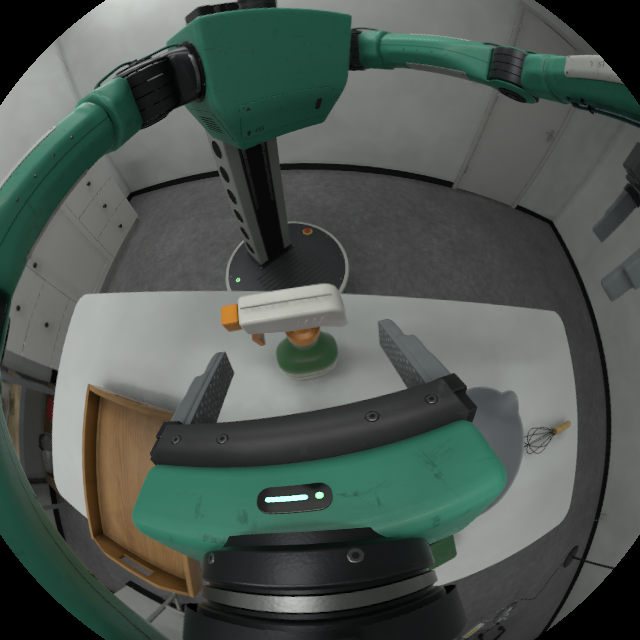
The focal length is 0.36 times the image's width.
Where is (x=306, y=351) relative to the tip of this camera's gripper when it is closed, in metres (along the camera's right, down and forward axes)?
(-0.002, 0.012, 0.075)

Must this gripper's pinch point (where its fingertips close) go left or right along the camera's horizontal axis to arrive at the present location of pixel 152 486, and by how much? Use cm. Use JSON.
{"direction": "left", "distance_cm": 4.0}

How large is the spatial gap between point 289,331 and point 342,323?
4.6cm

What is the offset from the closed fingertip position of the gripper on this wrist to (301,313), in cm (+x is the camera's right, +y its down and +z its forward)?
(0.0, -2.5, -0.3)

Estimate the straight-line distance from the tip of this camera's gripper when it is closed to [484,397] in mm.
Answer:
285

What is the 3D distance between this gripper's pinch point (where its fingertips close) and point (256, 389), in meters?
0.228

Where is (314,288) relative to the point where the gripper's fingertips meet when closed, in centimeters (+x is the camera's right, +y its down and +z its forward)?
(0.8, -4.3, 0.5)

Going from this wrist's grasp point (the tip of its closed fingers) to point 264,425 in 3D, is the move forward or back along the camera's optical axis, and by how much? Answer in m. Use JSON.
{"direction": "back", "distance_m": 0.092}

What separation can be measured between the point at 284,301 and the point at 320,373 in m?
0.180

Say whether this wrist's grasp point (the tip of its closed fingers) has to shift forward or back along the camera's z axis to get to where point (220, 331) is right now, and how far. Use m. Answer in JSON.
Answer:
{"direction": "forward", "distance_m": 0.226}

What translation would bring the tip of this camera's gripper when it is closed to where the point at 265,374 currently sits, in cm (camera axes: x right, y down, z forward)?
(-7.6, 6.8, 19.9)

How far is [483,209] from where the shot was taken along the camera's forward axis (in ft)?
5.448

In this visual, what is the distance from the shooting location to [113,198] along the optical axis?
116.2cm

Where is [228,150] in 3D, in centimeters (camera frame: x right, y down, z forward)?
(-25.2, -46.6, 48.5)

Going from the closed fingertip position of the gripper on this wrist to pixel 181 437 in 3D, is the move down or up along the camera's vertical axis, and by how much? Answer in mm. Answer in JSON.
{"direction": "down", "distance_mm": 23}

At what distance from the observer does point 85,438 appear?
0.823ft

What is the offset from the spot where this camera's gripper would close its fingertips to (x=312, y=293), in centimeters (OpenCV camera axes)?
(0.7, -4.0, 0.3)

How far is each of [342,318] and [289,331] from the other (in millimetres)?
49

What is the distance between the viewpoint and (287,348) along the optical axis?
0.830 feet

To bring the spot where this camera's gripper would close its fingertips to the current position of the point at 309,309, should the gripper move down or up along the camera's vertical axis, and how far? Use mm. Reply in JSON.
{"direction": "up", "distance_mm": 28}
